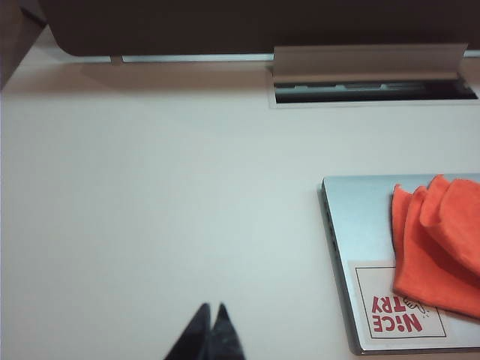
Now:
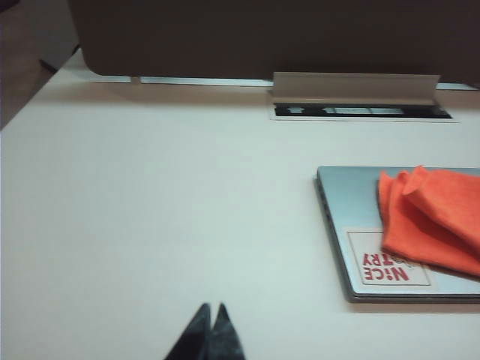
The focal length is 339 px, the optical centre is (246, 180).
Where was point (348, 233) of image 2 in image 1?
[356, 270]
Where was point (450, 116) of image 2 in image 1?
[475, 95]
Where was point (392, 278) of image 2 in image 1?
[404, 329]
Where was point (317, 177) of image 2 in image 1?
[323, 190]
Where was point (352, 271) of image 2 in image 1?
[360, 322]
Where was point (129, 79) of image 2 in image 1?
[110, 59]
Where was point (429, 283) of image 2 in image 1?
[445, 333]
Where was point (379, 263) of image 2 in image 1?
[390, 309]
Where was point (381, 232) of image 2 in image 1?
[393, 266]
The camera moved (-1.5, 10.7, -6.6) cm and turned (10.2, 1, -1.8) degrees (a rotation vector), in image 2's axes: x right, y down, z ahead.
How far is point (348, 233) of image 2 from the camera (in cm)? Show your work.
Same point in image 1: (356, 270)
Lens distortion: small
Corrected for the turn = (356, 270) rotated by (-10.2, -1, 1.8) degrees = (353, 341)
Disparity in y = 341 - 233 = 108 px
Pixels from centre = 341 - 180 = 161 px
Depth = (focal length * move down - pixels from centre * move ahead) / disparity = (339 * 10.7 - 161 * (-6.6)) / 108 = (3627.3 - (-1062.6)) / 108 = 4689.9 / 108 = 43.4 cm
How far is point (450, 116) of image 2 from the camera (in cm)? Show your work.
Same point in image 1: (475, 95)
Lens distortion: small
Corrected for the turn = (475, 95) rotated by (-10.2, -1, 1.8) degrees = (462, 164)
Disparity in y = 164 - 116 = 48 px
Pixels from centre = 164 - 180 = -16 px
Depth = (focal length * move down - pixels from centre * move ahead) / disparity = (339 * 10.7 - (-16) * (-6.6)) / 48 = (3627.3 - 105.6) / 48 = 3521.7 / 48 = 73.4 cm
